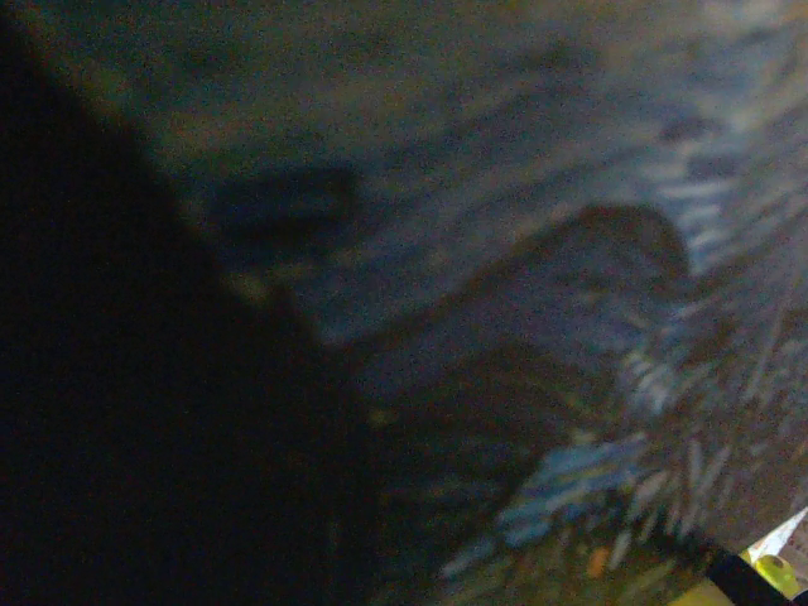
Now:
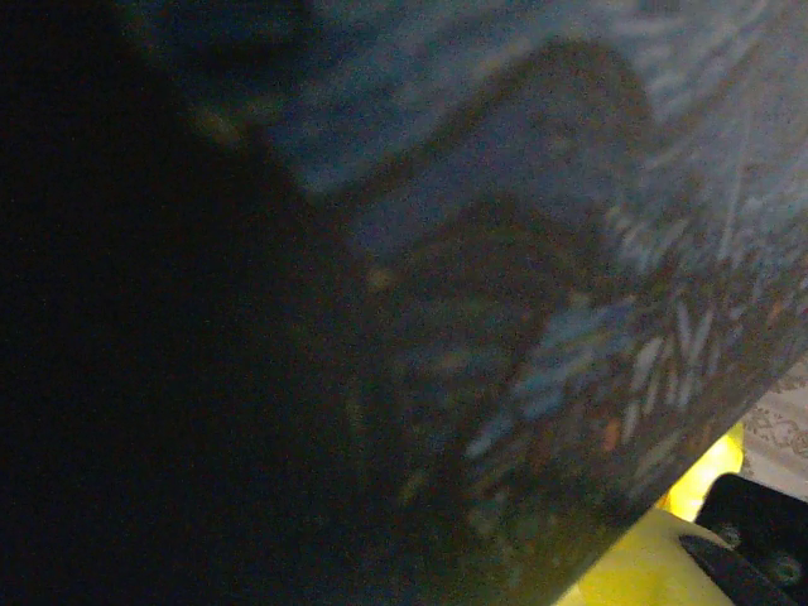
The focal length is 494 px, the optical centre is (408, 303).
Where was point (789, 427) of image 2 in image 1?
out of view
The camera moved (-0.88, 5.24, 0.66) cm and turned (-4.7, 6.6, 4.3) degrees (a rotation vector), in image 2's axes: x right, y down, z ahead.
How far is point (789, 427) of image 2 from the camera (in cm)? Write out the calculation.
In image 1: out of view, so can't triangulate
Depth by eye ≈ 53.1 cm
